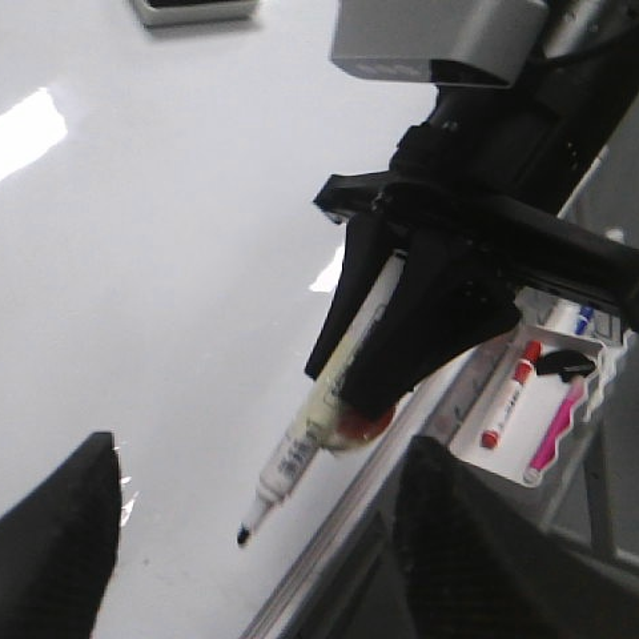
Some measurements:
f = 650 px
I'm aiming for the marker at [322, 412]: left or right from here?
right

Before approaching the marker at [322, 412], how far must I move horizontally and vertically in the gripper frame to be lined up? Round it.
right 1 inch, down 2 inches

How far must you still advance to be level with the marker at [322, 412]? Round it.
around 4 inches

